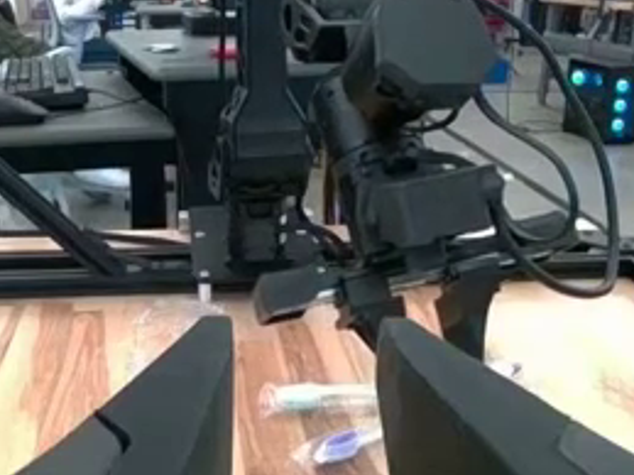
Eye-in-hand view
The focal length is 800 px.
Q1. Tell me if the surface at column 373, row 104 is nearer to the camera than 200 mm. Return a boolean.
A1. false

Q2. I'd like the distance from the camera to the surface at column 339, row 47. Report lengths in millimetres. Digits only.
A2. 461

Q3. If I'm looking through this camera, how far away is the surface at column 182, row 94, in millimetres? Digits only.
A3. 1120

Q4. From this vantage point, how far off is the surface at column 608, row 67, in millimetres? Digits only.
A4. 4926

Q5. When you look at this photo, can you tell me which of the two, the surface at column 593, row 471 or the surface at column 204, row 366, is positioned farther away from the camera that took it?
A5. surface at column 204, row 366

